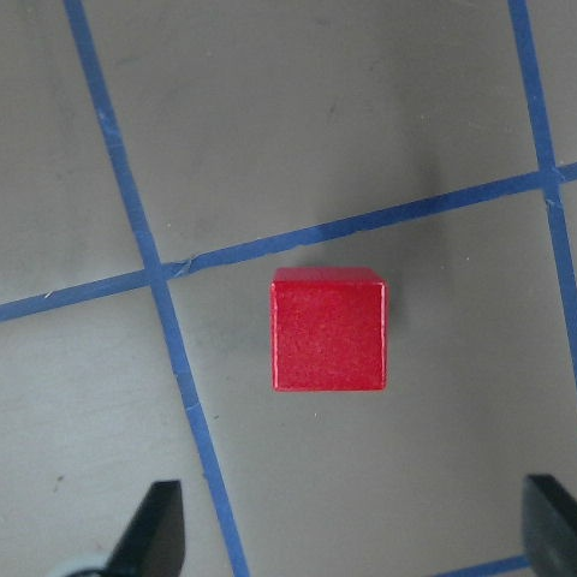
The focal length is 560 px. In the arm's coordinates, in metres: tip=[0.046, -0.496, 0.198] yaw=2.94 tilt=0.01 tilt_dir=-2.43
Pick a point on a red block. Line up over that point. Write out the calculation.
Red block: pixel (327, 311)
Spot straight below the gripper: (327, 359)
Error right in the picture: about -0.003 m
Error up in the picture: about 0.042 m
Picture right, in the arm's axes = (cos(yaw), sin(yaw)) = (cos(2.94), sin(2.94)) = (-0.980, 0.200)
Picture up, in the arm's axes = (-sin(yaw), cos(yaw)) = (-0.200, -0.980)
Move = error right * picture right + error up * picture up = -0.003 * (-0.980, 0.200) + 0.042 * (-0.200, -0.980) = (-0.005, -0.042) m
Goal = tip + move = (0.046, -0.496) + (-0.005, -0.042) = (0.041, -0.538) m
Distance to move = sqrt((-0.005)^2 + (-0.042)^2) = 0.042 m
Lined up before moving (within 0.02 m)? 0.042 >= 0.02, so no
